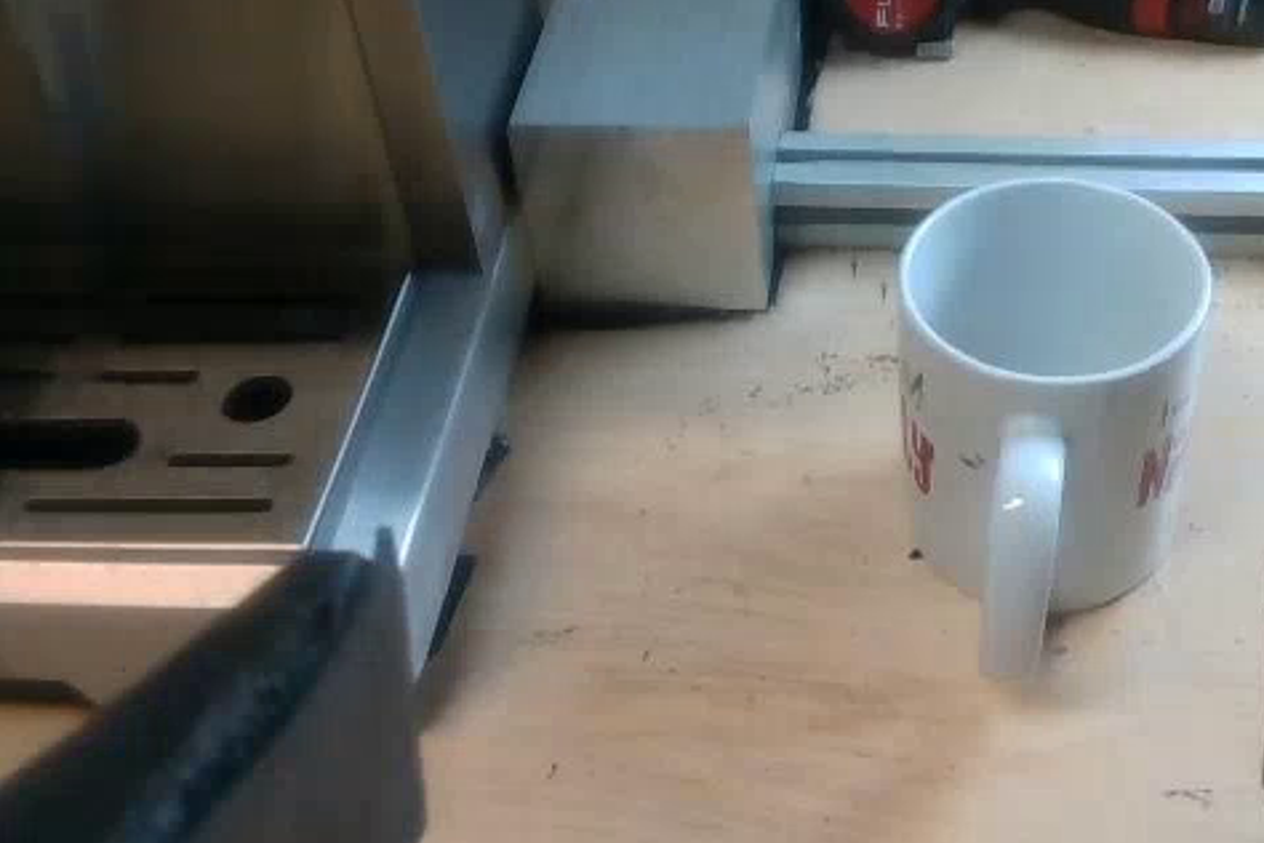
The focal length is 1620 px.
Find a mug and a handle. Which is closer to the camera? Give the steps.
Mug: at (1054, 300), depth ≈ 47.5 cm
Handle: at (1025, 521), depth ≈ 39.0 cm
Compare the depths: 39.0 < 47.5
Closer to the camera: handle
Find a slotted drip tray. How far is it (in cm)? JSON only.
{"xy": [153, 422], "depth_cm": 45.1}
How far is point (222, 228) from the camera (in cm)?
49.5
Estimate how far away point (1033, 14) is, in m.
0.686
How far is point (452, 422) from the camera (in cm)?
45.5
